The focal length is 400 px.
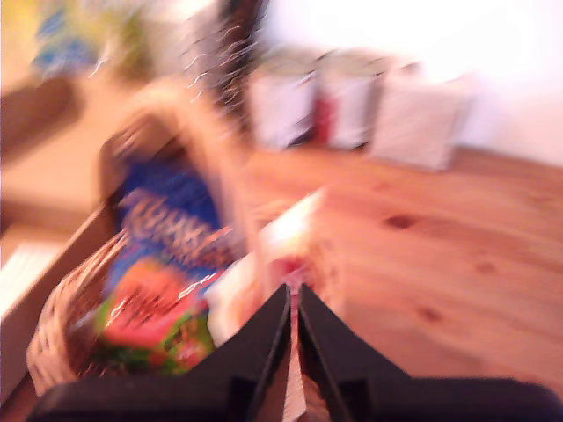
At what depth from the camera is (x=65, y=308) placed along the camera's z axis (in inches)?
10.50

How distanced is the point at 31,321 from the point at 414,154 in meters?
0.49

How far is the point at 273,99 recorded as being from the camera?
0.56m

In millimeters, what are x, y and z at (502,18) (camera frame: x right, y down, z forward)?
(271, -246, 503)

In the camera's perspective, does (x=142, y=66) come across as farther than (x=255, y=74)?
Yes

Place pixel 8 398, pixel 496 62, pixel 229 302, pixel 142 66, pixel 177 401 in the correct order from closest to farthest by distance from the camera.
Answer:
pixel 177 401 → pixel 229 302 → pixel 8 398 → pixel 496 62 → pixel 142 66

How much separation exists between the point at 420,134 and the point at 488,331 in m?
0.28

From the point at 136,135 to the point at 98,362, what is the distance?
15.5 cm

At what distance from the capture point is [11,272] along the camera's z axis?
1.423ft

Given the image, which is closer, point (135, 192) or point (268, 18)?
point (135, 192)

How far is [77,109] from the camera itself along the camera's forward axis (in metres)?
0.57

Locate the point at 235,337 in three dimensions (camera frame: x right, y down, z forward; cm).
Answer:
(-1.2, 2.9, 9.4)

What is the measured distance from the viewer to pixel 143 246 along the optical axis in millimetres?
277

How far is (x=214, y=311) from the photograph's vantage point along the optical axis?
0.25m

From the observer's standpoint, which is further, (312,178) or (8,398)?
(312,178)

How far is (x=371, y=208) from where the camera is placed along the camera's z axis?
0.52m

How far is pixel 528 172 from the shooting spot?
577 millimetres

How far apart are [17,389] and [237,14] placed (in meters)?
0.49

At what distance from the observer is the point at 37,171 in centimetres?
45.2

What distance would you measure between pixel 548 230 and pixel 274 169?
0.36 m

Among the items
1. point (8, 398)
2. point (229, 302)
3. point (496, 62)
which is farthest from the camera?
point (496, 62)

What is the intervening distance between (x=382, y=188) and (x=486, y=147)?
0.648 ft

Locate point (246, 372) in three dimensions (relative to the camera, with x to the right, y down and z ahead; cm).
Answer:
(-0.8, 3.1, 7.9)
